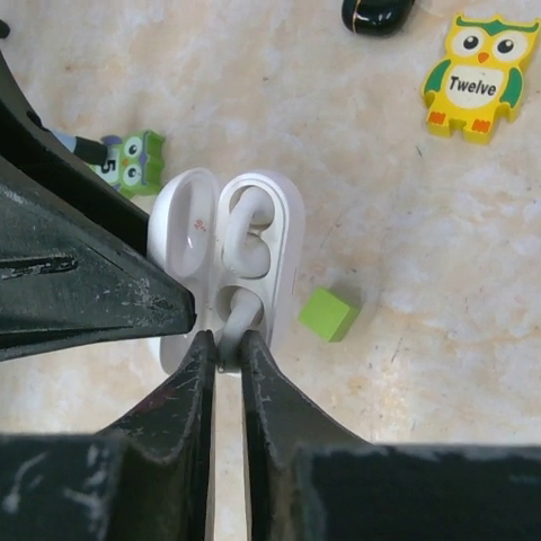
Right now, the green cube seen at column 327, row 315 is 0.154 metres from the gripper tips.
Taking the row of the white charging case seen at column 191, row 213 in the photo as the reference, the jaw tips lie below it.
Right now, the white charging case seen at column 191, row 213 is 0.040 metres from the gripper tips.
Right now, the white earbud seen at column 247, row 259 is 0.026 metres from the gripper tips.
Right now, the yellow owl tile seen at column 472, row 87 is 0.226 metres from the gripper tips.
